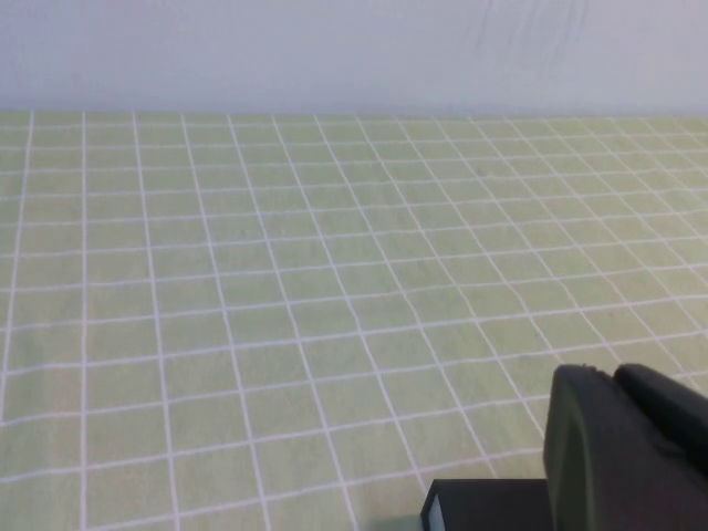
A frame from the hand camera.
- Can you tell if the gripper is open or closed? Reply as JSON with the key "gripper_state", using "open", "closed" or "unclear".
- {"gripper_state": "unclear"}
- Compute the depth of the spot located at column 481, row 507 in camera coordinates. Use centimeters. Answer in JSON.
- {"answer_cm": 34.9}
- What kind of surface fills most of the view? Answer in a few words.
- A pale green surface with a white grid
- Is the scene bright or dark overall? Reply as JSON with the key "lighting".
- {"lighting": "bright"}
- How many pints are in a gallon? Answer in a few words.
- Eight pints
